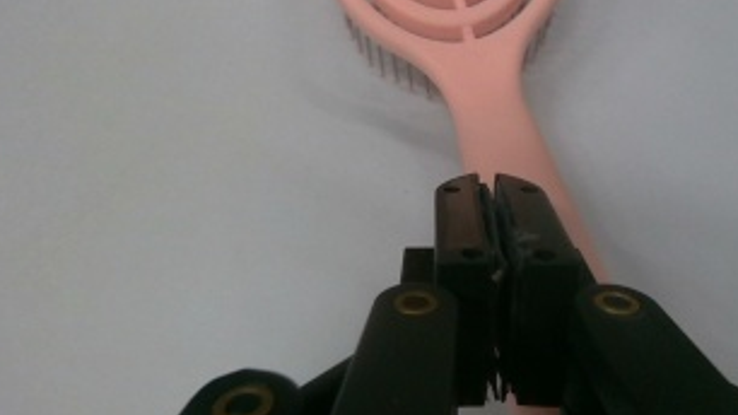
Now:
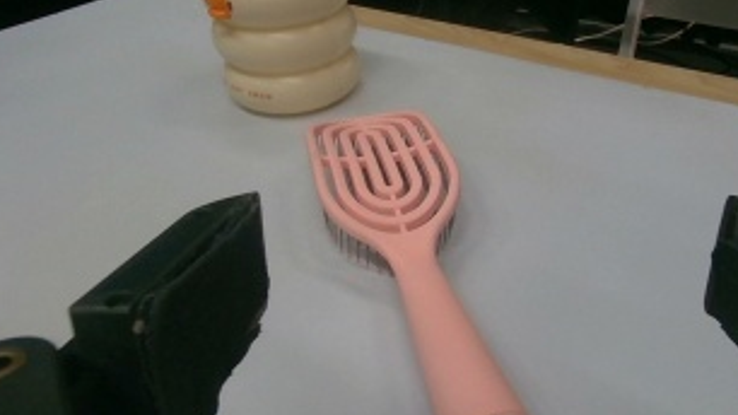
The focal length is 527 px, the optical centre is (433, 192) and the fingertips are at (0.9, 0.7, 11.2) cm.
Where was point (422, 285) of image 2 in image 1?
[493, 132]
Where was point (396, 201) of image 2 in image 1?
out of view
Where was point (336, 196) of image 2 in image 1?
out of view
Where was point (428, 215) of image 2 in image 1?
[512, 9]
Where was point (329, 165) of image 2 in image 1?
out of view
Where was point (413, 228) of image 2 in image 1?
[485, 32]
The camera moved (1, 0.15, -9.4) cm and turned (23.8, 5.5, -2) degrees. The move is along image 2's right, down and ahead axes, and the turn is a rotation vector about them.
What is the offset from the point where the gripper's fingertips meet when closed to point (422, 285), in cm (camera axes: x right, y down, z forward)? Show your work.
Match in image 1: (493, 132)
Lens distortion: small
Without the rotation = (493, 132) rotated by (-23.8, -5.5, 2) degrees = (441, 357)
Disparity in y = 357 - 285 = 72 px
Pixels from centre = 357 - 192 = 165 px
Depth = (focal length * move down - pixels from centre * move ahead) / disparity = (527 * 0.15 - 165 * (-9.4)) / 72 = (79.05 - (-1551)) / 72 = 1630.05 / 72 = 22.6 cm
Right of the camera = (x - centre x) * depth / focal length = (422 - 433) * 22.6 / 527 = -0.5 cm
Down from the camera = (y - centre y) * depth / focal length = (285 - 192) * 22.6 / 527 = 4.0 cm
Offset = (right, down, depth) - fingertips = (-0.5, 4.0, 22.6) - (0.9, 0.7, 11.2) = (-1.4, 3.3, 11.4) cm
Between the fingers? no
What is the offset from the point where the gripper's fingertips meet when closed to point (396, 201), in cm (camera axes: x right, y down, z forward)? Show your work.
Match in image 1: out of view, so can't triangulate
Depth by eye ~ 25.7 cm
Right of the camera = (x - centre x) * depth / focal length = (396 - 433) * 25.7 / 527 = -1.8 cm
Down from the camera = (y - centre y) * depth / focal length = (201 - 192) * 25.7 / 527 = 0.4 cm
Offset = (right, down, depth) - fingertips = (-1.8, 0.4, 25.7) - (0.9, 0.7, 11.2) = (-2.7, -0.3, 14.5) cm
Between the fingers? no
